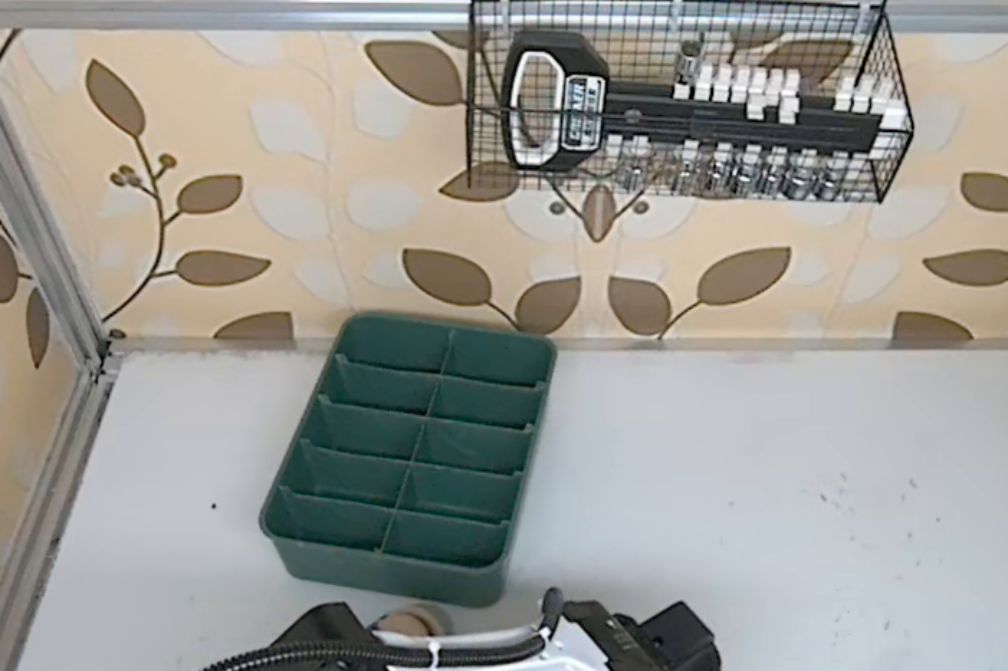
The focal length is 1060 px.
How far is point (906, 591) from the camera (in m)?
1.03
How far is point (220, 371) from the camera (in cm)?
121.8
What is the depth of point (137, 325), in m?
1.25
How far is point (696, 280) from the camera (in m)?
1.19
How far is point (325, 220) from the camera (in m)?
1.13
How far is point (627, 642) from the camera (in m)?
0.70
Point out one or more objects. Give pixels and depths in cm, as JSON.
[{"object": "black socket set holder", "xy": [712, 127], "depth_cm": 84.7}]
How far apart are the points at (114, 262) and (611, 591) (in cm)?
65.9
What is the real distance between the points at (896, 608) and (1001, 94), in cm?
50.1
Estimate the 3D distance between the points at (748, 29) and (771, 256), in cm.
29.7
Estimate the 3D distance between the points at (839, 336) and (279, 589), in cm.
70.5
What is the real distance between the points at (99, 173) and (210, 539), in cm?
39.1
